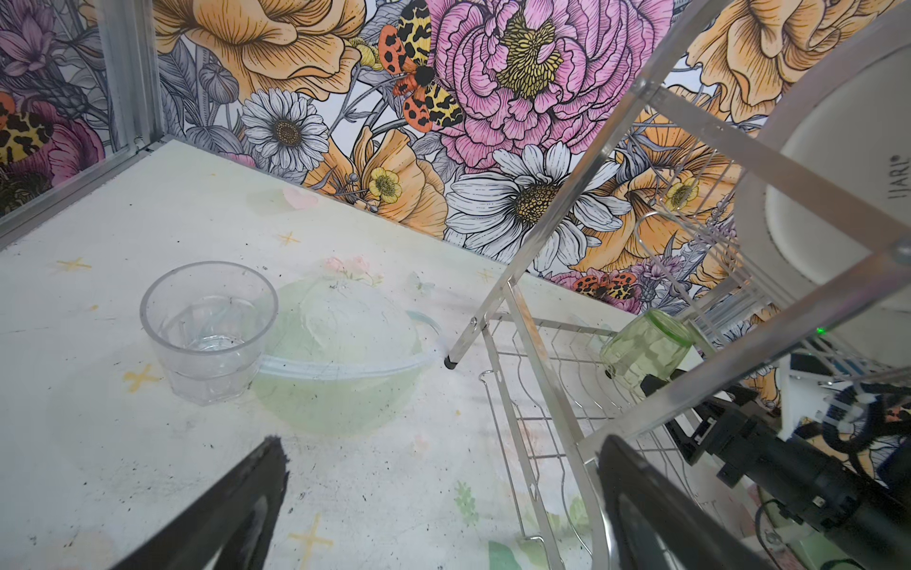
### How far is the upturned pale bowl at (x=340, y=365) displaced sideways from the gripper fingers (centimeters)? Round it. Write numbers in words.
eleven centimetres left

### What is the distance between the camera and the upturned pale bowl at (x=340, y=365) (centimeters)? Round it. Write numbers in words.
thirty-five centimetres

